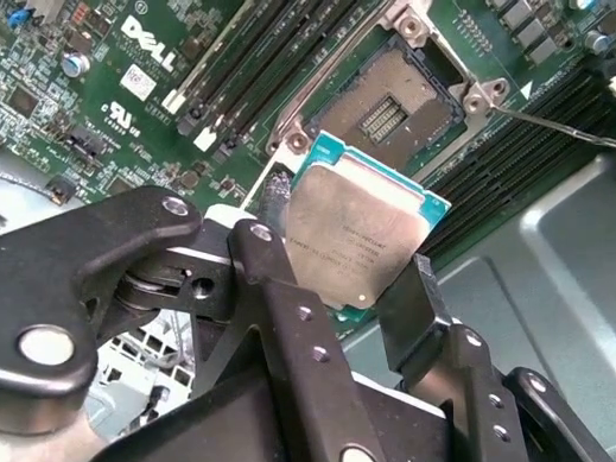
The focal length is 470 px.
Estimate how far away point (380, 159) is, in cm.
23.5
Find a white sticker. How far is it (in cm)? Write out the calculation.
Location: (135, 80)
Edges: (126, 73), (151, 92)
Span in pixels = sqrt((151 - 126)^2 + (92 - 73)^2) = 31 px
True span ≈ 1.4 cm
Depth = focal length * true span / span in pixels = 470 * 1.4 / 31 = 21.2 cm
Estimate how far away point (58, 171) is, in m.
0.24
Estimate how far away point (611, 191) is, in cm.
22.5
